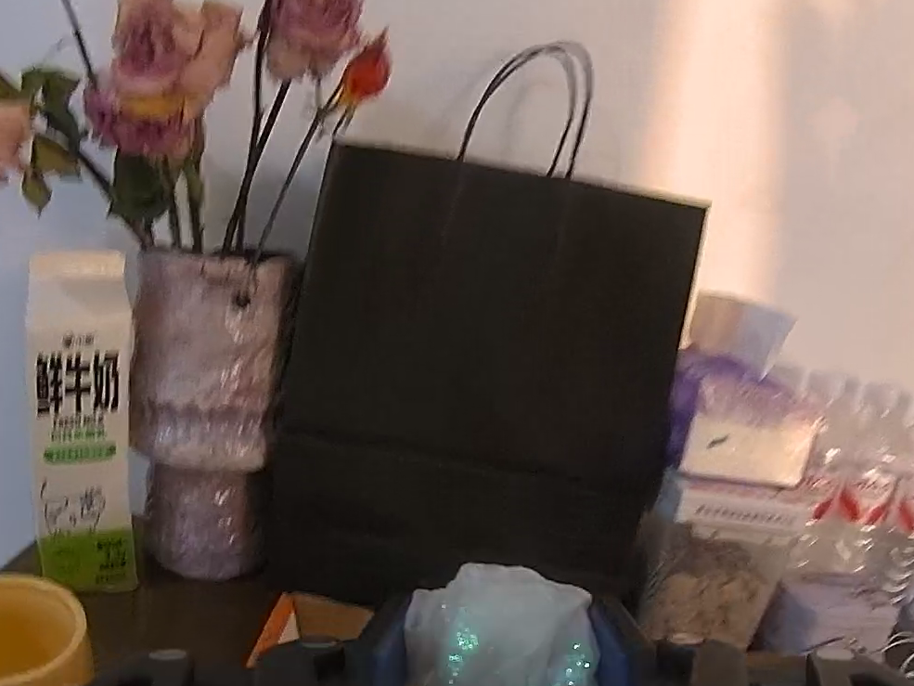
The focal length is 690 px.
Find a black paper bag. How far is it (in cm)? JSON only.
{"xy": [485, 343], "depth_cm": 44.9}
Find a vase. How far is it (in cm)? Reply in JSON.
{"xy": [212, 317], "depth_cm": 42.4}
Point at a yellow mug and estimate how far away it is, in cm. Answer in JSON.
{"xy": [0, 644], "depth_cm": 29.1}
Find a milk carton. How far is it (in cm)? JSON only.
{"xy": [78, 322], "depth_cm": 38.0}
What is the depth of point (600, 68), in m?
0.499
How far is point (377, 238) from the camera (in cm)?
43.3
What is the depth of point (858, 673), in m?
0.087
